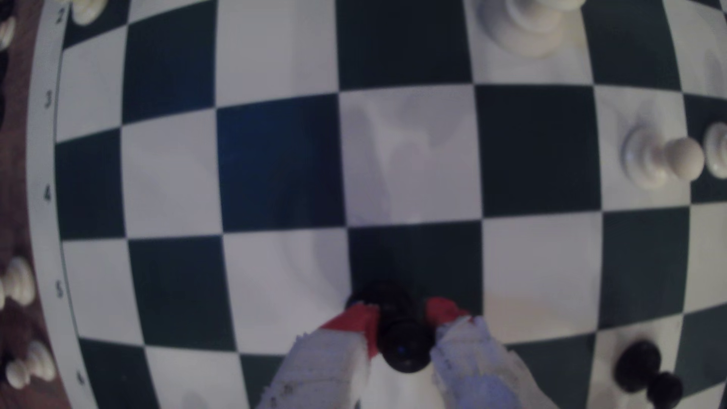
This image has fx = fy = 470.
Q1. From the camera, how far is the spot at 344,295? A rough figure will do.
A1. approx. 13 centimeters

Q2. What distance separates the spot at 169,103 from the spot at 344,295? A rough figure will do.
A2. approx. 8 centimeters

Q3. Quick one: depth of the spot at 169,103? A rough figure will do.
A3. approx. 13 centimeters

